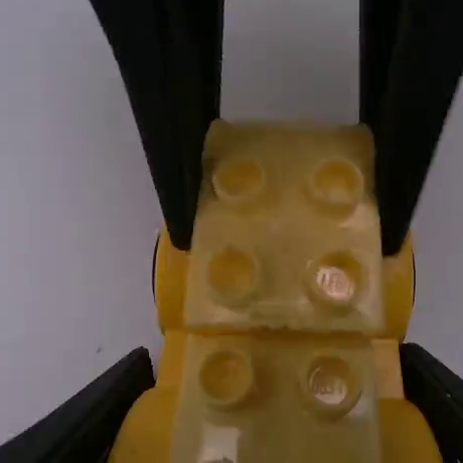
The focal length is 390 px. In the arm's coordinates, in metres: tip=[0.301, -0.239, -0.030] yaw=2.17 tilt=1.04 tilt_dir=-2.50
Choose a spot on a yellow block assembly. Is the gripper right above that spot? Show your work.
Yellow block assembly: at (286, 297)
Going straight down, the gripper lands at: (276, 367)
Gap right in the image ≈ 0.004 m
Gap up in the image ≈ 0.003 m
Image right, in the arm's axes = (cos(yaw), sin(yaw)) = (cos(2.17), sin(2.17)) = (-0.564, 0.826)
Image up, in the arm's axes = (-sin(yaw), cos(yaw)) = (-0.826, -0.564)
Move = gap right × image right + gap up × image up = 0.004 × (-0.564, 0.826) + 0.003 × (-0.826, -0.564) = (-0.005, 0.002) m
New position = tip + move = (0.301, -0.239) + (-0.005, 0.002) = (0.296, -0.237) m
Distance to move = √((-0.005)² + 0.002²) = 0.005 m
Lined up (within 0.02 m)? 0.005 < 0.02, so yes
